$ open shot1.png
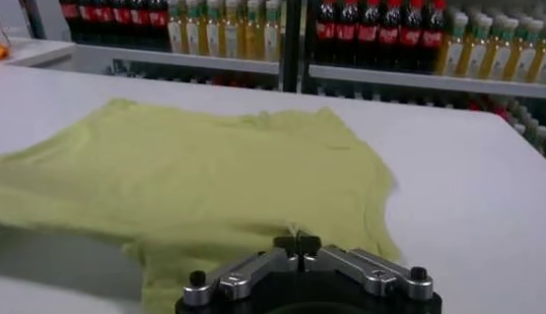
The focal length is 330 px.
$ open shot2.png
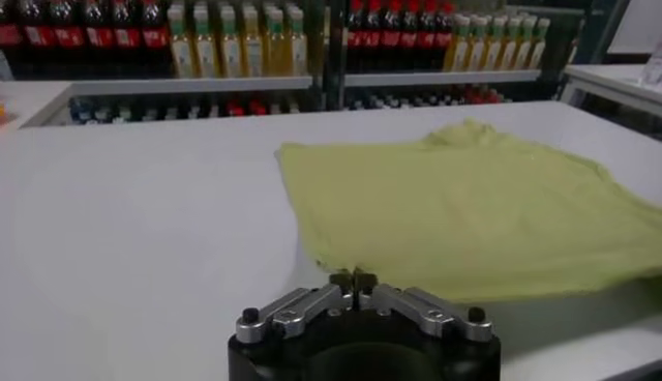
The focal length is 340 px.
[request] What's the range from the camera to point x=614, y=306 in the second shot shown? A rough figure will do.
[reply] 34 cm
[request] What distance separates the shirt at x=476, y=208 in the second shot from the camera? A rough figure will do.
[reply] 45 cm
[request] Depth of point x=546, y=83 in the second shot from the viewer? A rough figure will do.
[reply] 141 cm
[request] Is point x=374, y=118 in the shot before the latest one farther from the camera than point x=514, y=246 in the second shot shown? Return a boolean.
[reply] true
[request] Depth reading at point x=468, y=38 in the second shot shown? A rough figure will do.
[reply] 128 cm
